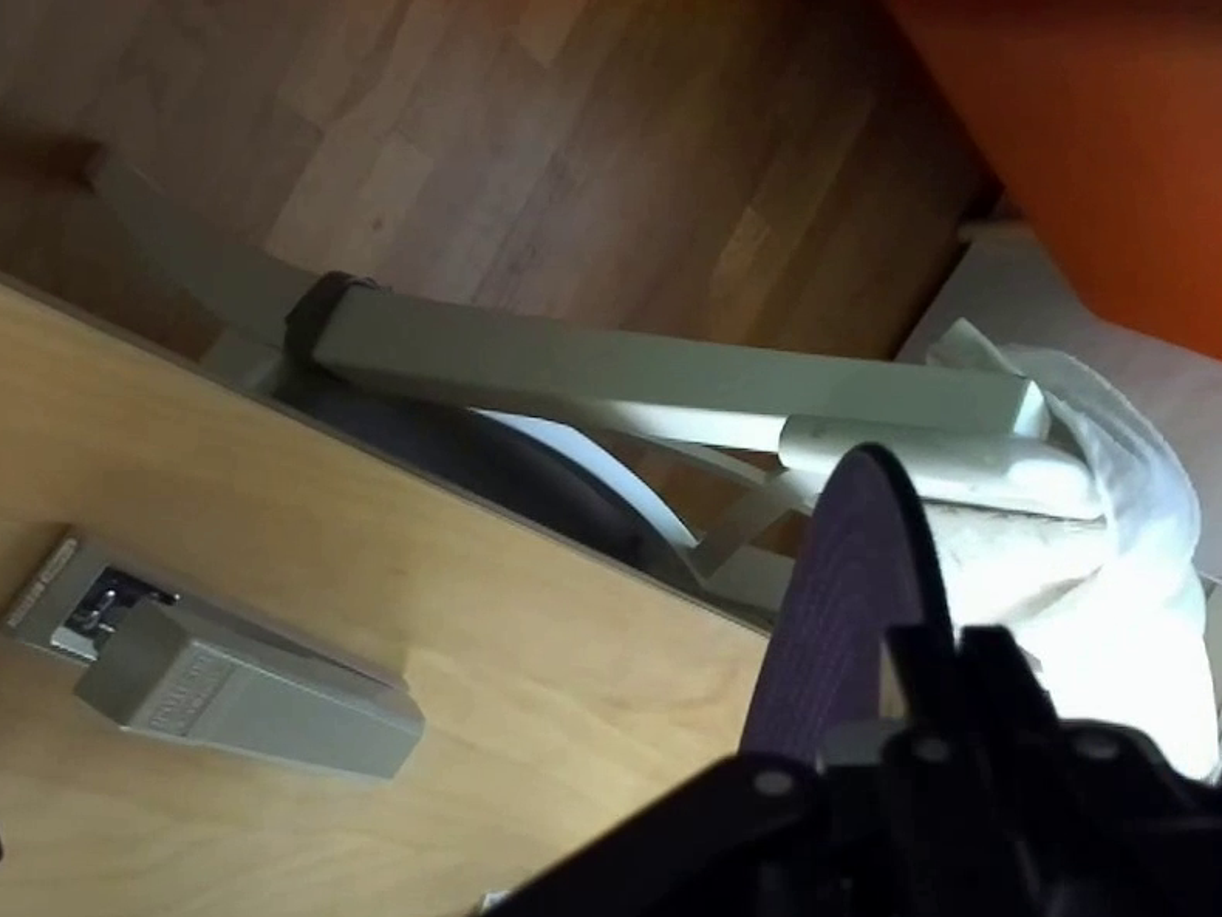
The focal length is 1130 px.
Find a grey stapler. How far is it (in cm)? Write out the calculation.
Location: (209, 678)
Opposite edges: (17, 594), (402, 763)
Apparent span = sqrt((402 - 17)^2 + (763 - 594)^2) = 420 px
Physical span ≈ 13.9 cm
Depth = focal length * physical span / apparent span = 1130 * 13.9 / 420 = 37.4 cm
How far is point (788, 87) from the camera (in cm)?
148.1
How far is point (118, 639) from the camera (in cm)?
33.6
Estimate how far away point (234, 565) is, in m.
0.39
